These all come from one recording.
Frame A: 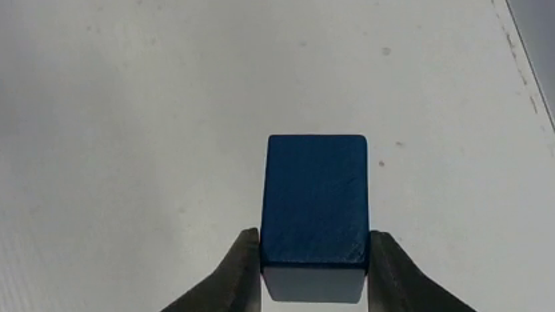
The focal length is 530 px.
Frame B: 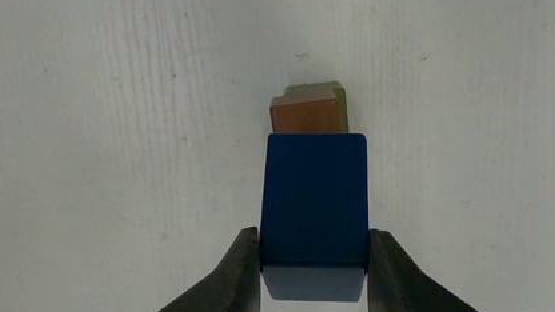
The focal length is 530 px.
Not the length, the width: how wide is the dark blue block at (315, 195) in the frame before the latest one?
1.1 in.
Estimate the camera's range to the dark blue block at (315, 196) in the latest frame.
5.4 in.
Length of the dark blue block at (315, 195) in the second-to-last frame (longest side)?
1.8 in.
